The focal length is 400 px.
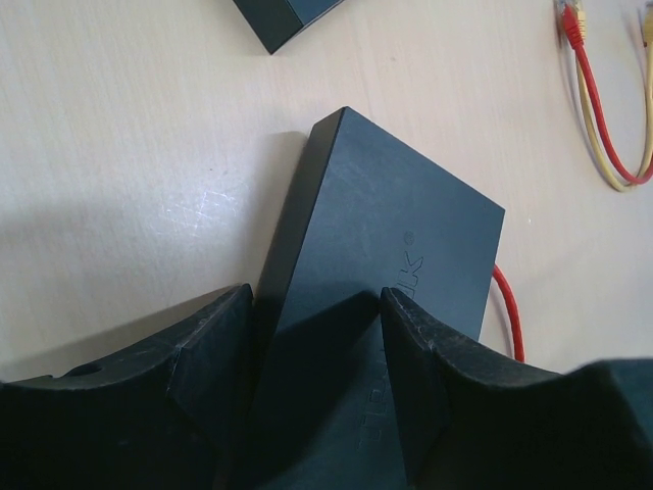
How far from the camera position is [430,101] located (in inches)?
8.81

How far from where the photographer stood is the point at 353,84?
0.19 m

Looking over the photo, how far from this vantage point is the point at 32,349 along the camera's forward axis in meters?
0.11

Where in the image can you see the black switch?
(398, 214)

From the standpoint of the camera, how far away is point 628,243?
0.41 m

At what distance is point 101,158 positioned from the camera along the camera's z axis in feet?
0.41

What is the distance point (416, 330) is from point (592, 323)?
1.089ft

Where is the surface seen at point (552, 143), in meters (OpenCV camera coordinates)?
(0.177, -0.085, 0.314)

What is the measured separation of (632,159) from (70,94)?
1.678ft

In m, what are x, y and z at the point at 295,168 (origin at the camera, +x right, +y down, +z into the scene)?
(-0.014, -0.034, 0.169)

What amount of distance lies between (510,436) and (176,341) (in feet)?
0.24

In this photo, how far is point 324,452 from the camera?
0.446 ft

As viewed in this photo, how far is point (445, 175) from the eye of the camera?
169 mm

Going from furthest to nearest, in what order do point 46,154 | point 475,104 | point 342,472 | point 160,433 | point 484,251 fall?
point 475,104, point 484,251, point 342,472, point 46,154, point 160,433

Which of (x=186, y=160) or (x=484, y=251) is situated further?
(x=484, y=251)

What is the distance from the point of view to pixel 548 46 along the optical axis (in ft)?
1.03

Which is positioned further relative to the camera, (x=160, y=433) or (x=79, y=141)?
(x=79, y=141)

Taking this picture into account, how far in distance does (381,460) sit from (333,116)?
0.13 meters
